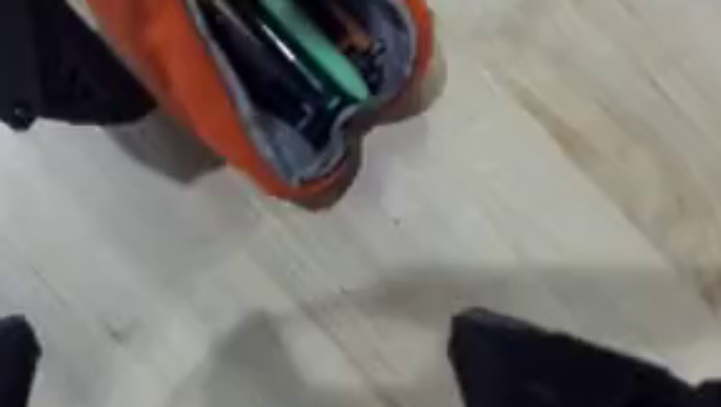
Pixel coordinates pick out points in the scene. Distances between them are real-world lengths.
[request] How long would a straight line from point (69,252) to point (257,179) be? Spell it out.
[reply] Twelve centimetres.
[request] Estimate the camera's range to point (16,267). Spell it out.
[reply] Forty-three centimetres.
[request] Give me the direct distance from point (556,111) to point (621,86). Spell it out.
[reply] Three centimetres.
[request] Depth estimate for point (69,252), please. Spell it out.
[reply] Forty-three centimetres.
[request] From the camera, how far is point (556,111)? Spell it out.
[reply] Forty-three centimetres.
